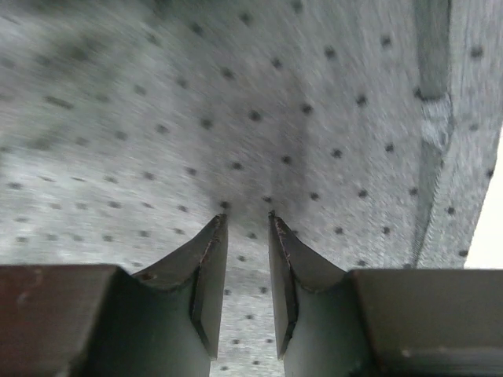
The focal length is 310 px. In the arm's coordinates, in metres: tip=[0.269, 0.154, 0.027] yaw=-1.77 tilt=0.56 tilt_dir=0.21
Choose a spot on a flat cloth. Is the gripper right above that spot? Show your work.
Flat cloth: at (236, 94)
Where the gripper would land: (246, 225)
Error right in the picture ~ -0.004 m
Error up in the picture ~ 0.060 m
Picture right, in the arm's axes = (cos(yaw), sin(yaw)) = (cos(-1.77), sin(-1.77)) = (-0.198, -0.980)
Picture up, in the arm's axes = (-sin(yaw), cos(yaw)) = (0.980, -0.198)
Move = error right * picture right + error up * picture up = -0.004 * (-0.198, -0.980) + 0.060 * (0.980, -0.198) = (0.060, -0.008) m
Goal = tip + move = (0.269, 0.154) + (0.060, -0.008) = (0.329, 0.146) m
Length of the move = sqrt(0.060**2 + (-0.008)**2) = 0.061 m
Lined up (within 0.02 m)? 0.061 >= 0.02, so no
